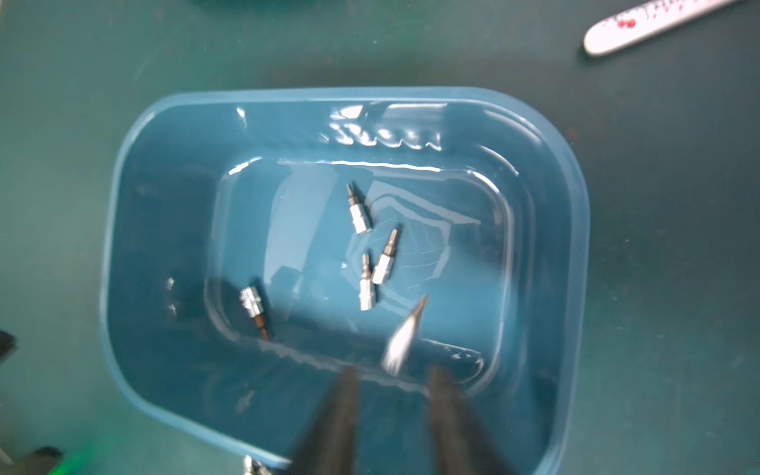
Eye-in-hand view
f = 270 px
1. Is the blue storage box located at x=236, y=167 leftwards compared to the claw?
Yes
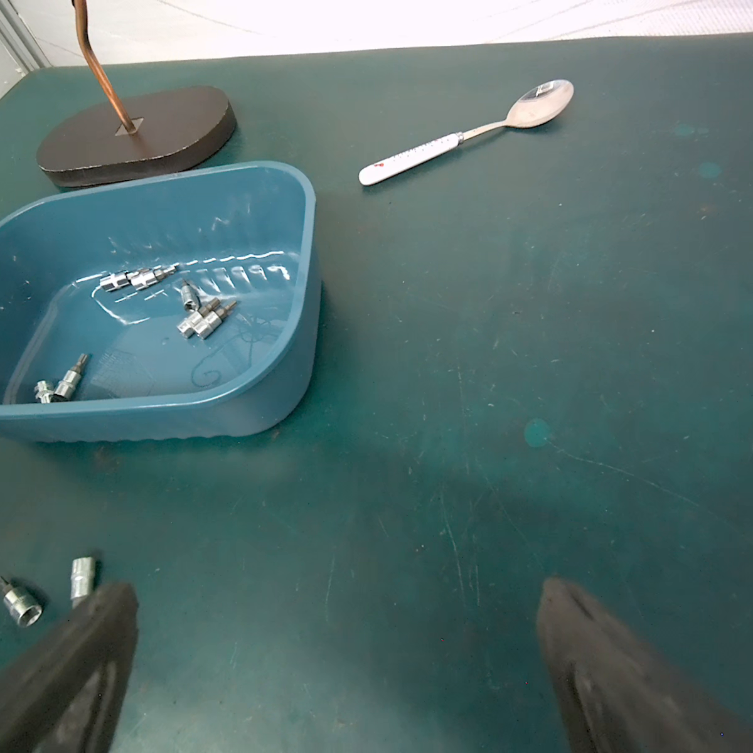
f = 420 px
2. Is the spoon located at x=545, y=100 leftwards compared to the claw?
No
